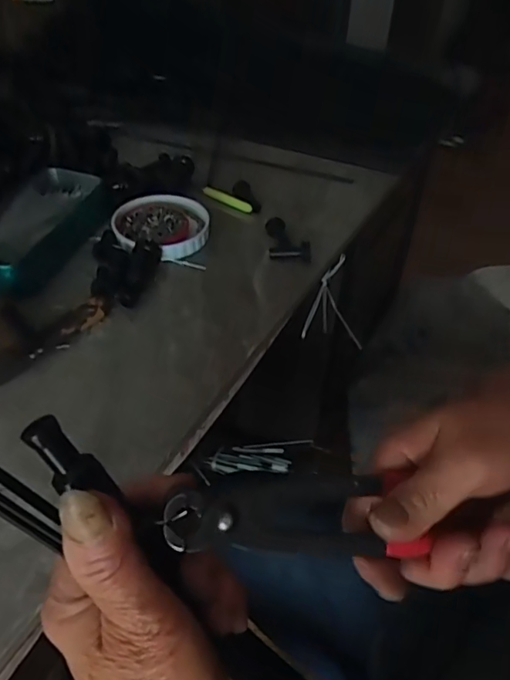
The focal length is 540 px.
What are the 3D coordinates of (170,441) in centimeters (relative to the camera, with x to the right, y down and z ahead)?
(-5.7, 6.9, 36.7)

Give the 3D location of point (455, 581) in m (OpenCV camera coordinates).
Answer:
(0.091, 0.109, 0.232)

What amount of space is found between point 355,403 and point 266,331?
72.2 centimetres

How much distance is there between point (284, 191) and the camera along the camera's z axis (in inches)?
24.03

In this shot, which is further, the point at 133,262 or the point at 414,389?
the point at 414,389

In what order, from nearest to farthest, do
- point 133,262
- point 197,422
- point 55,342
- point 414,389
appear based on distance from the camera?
1. point 197,422
2. point 55,342
3. point 133,262
4. point 414,389

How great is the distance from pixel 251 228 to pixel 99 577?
42.5cm

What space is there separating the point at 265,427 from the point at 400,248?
52.5 cm

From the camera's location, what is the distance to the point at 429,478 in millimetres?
233

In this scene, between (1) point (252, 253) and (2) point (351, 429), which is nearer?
(1) point (252, 253)

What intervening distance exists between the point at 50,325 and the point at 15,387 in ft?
0.216

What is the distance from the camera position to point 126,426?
37.1 cm

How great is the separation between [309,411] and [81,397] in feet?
2.776

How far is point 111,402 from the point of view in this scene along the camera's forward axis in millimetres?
390

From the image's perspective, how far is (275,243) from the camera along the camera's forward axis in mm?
530

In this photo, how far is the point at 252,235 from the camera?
554 mm

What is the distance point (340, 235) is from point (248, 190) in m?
0.108

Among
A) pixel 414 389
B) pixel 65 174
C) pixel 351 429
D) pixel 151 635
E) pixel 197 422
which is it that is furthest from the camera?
pixel 351 429

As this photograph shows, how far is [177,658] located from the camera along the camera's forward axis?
19.1cm

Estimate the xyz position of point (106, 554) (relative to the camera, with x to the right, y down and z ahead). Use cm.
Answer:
(-5.4, 7.8, 19.3)

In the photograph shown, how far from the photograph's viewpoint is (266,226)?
549 mm

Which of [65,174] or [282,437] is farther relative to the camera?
[282,437]

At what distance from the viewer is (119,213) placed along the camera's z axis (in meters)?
0.554
